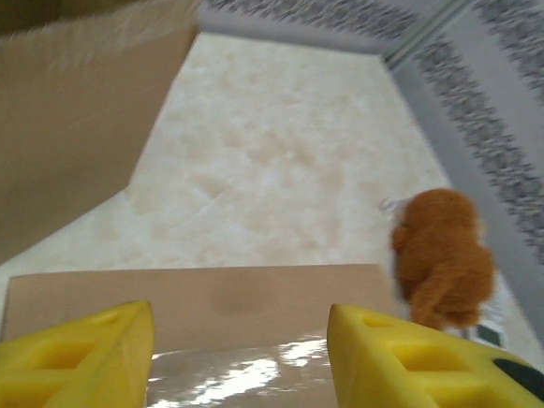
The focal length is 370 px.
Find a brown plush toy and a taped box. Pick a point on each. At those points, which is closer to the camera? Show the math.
Brown plush toy: at (445, 269), depth ≈ 44.4 cm
Taped box: at (66, 50), depth ≈ 15.4 cm
Compare the depths: 15.4 < 44.4
Closer: taped box
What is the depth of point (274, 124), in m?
0.531
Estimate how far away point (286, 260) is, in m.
0.435
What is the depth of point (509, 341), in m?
0.563
